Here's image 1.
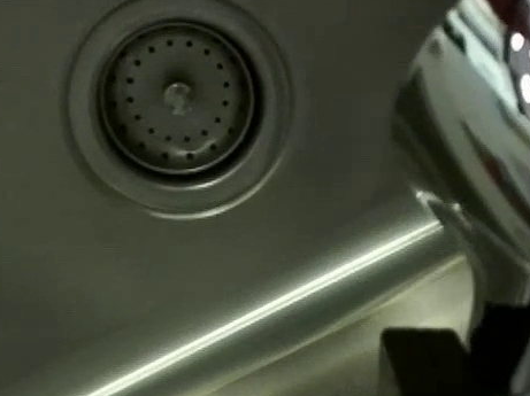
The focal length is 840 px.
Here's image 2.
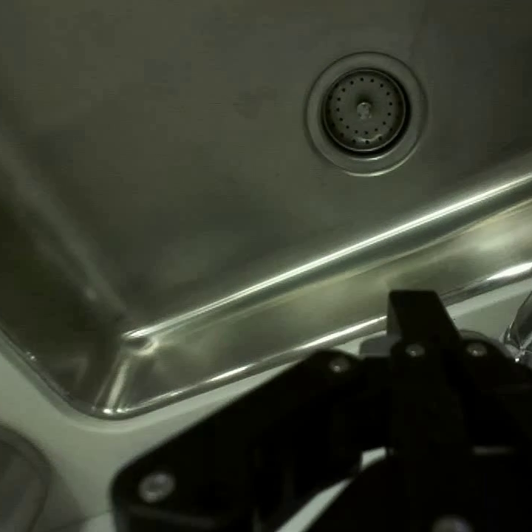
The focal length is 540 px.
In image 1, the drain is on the left.
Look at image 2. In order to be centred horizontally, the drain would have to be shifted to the left.
